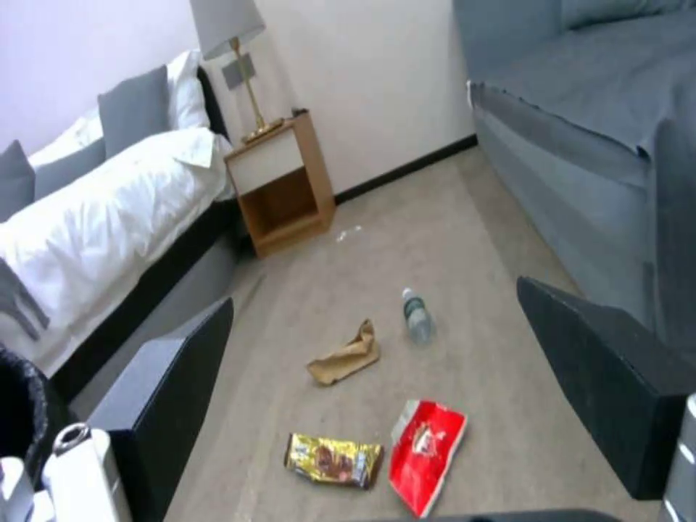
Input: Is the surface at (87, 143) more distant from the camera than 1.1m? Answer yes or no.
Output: Yes
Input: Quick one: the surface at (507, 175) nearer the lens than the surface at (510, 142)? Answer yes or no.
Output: No
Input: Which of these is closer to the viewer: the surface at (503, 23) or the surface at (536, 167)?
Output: That's the surface at (536, 167).
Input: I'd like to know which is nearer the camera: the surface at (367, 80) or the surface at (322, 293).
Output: The surface at (322, 293), I think.
